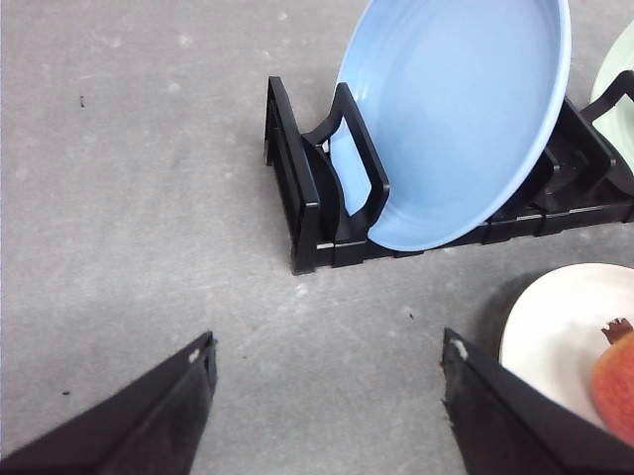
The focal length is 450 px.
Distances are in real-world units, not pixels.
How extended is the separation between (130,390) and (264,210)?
0.883 ft

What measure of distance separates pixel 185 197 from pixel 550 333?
0.288 meters

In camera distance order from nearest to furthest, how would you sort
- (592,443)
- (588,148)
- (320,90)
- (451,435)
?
1. (592,443)
2. (451,435)
3. (588,148)
4. (320,90)

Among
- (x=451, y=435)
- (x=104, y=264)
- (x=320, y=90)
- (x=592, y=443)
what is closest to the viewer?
(x=592, y=443)

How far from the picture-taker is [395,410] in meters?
0.282

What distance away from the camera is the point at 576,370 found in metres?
0.313

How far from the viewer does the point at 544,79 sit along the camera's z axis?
232 millimetres

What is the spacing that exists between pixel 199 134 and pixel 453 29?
0.723ft

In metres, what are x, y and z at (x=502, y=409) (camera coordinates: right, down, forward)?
(0.034, 0.034, 0.088)

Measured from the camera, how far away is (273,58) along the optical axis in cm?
47.0

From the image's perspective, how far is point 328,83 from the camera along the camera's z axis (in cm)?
46.0

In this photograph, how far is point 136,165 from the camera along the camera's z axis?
36.1cm

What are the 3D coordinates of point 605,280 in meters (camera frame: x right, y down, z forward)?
(0.209, 0.033, 0.343)

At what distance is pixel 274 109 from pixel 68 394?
0.728ft

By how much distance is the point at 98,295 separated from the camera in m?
0.295

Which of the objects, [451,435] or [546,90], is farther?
[451,435]

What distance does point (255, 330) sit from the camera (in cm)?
29.8

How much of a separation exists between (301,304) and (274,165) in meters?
0.128

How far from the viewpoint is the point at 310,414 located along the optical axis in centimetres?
27.4

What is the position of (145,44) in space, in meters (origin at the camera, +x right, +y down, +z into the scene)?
(-0.184, -0.192, 0.450)

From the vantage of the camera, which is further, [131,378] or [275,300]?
[275,300]

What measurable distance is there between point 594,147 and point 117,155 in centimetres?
37.6

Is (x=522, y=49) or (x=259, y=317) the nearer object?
(x=522, y=49)
